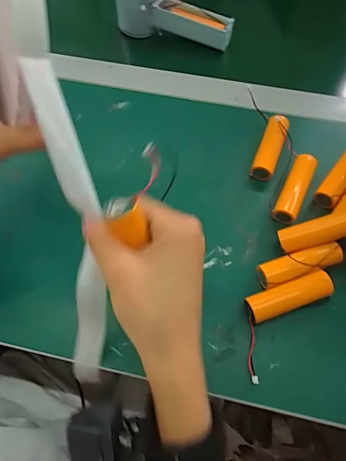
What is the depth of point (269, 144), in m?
0.347
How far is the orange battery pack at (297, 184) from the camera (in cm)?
33.7
